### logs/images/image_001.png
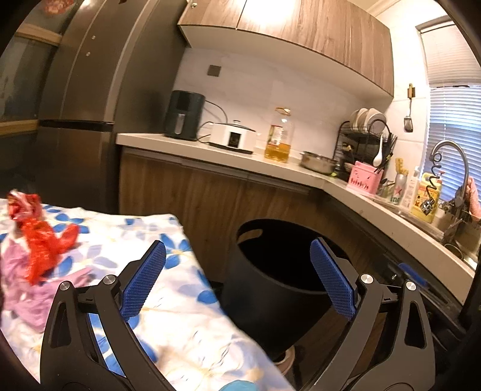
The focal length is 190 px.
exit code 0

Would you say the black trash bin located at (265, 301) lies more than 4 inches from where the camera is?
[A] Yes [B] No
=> A
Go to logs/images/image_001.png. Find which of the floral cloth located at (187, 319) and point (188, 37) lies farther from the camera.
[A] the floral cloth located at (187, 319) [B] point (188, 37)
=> B
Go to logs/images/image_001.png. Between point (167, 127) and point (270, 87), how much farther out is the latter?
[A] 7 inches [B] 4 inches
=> A
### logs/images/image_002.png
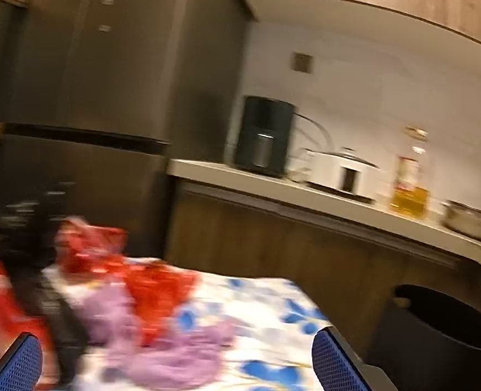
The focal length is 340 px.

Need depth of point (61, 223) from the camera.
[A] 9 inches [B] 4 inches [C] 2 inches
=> A
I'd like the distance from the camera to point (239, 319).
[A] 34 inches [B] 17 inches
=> B
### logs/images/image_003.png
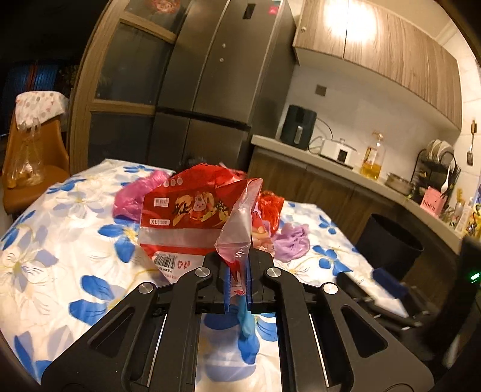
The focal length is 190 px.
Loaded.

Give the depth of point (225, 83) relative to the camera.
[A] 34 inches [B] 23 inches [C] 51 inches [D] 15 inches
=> A
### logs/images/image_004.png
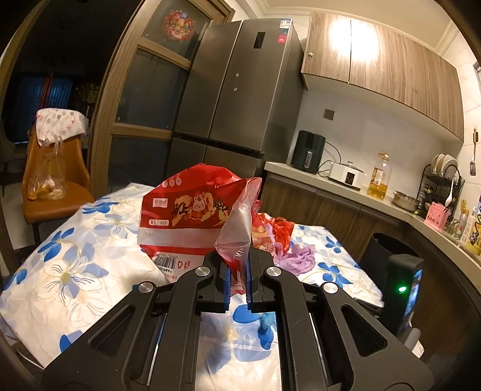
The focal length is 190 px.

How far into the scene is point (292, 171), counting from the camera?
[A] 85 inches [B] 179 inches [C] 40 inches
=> C
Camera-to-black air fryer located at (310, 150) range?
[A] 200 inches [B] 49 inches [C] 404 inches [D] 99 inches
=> B
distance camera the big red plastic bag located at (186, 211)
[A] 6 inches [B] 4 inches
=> A
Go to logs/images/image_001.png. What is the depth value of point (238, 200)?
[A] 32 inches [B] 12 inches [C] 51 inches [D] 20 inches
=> A
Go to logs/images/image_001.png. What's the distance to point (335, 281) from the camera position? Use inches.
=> 3 inches
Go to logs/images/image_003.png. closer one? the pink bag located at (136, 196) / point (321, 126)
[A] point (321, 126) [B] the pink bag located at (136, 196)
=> B
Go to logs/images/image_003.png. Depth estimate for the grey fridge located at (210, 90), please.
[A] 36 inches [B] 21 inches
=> A
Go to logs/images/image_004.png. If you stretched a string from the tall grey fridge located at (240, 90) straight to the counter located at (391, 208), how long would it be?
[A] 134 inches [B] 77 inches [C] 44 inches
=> C
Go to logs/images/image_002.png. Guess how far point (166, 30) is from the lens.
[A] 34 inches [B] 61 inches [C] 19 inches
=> A
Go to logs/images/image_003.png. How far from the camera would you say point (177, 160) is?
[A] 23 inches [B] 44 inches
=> B
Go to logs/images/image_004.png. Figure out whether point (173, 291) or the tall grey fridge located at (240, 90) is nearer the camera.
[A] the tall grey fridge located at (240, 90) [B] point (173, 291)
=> B
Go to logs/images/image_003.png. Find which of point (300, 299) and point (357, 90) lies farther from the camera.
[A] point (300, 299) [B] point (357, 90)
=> B
